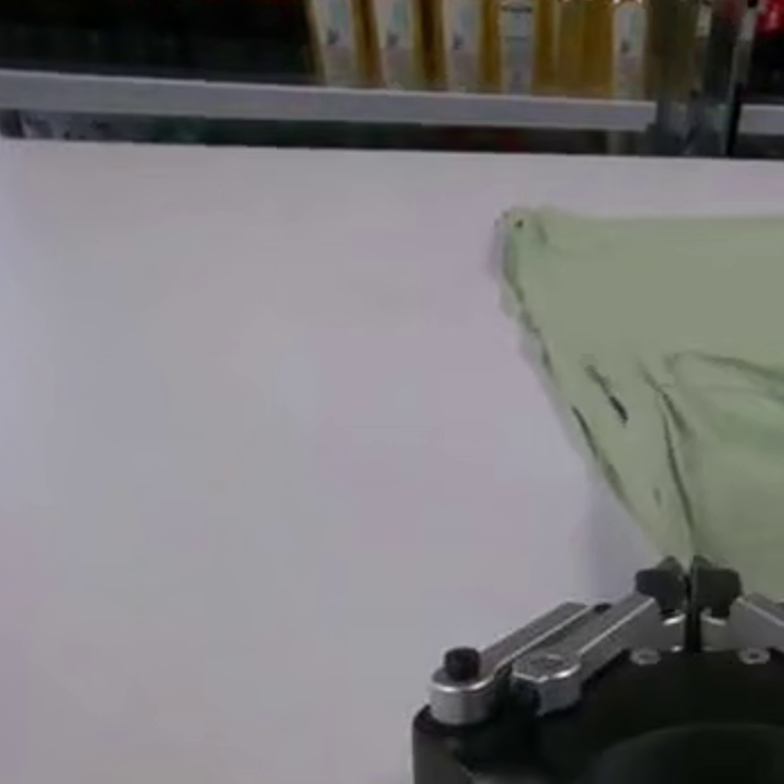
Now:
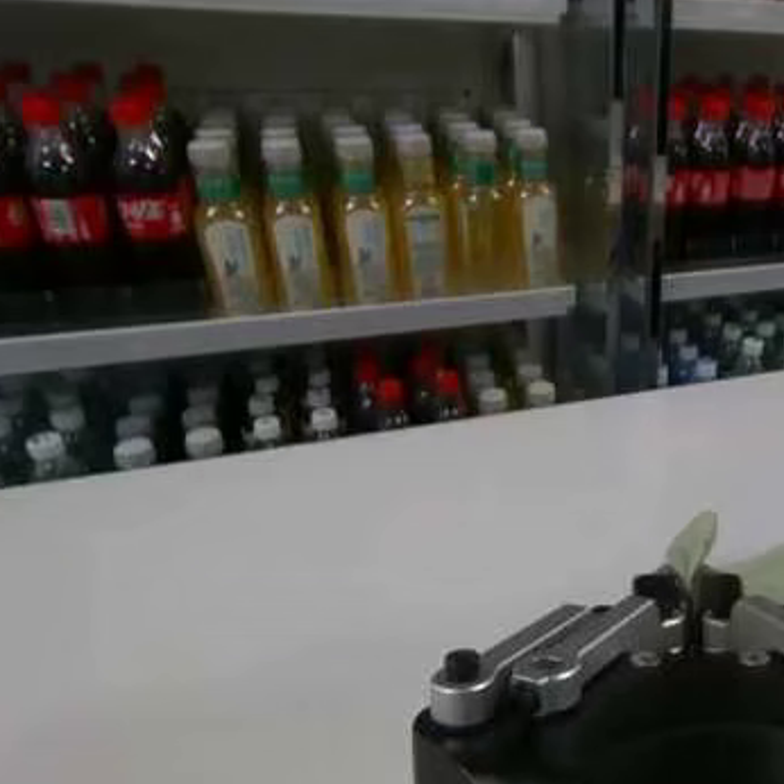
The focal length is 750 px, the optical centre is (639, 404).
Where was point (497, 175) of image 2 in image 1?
out of view
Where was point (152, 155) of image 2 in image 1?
out of view
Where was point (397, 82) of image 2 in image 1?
out of view
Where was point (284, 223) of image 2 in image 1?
out of view
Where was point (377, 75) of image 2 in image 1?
out of view
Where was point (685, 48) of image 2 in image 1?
out of view
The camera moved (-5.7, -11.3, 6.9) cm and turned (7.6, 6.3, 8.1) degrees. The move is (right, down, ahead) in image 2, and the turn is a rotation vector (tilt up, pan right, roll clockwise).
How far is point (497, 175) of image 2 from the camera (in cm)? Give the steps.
Match in image 1: out of view, so can't triangulate
Estimated depth: about 94.7 cm
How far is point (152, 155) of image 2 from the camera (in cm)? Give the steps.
Match in image 1: out of view, so can't triangulate
Estimated depth: about 77.5 cm
